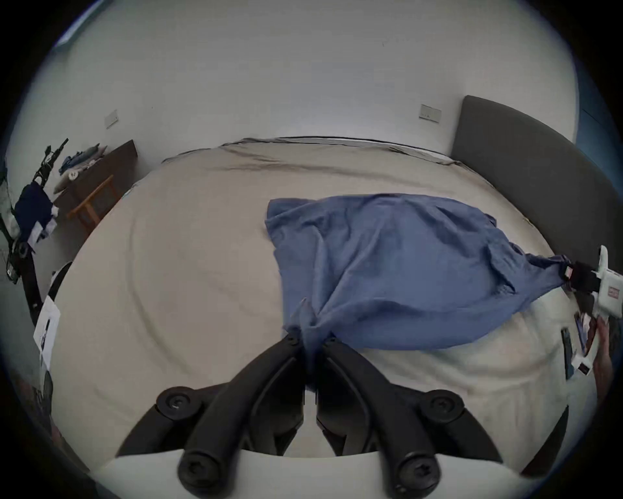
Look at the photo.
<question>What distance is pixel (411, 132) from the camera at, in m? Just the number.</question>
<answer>0.936</answer>
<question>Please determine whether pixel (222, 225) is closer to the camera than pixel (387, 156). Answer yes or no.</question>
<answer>Yes</answer>
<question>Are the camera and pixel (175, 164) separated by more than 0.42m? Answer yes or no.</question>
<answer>Yes</answer>
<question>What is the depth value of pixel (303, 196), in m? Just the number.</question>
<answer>0.451</answer>
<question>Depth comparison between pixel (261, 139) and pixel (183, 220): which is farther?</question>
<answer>pixel (261, 139)</answer>
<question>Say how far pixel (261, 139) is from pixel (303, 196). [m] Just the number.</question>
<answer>0.733</answer>
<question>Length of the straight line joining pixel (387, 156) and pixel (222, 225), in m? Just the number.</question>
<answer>0.751</answer>
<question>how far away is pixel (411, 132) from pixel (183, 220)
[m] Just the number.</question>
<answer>1.321</answer>
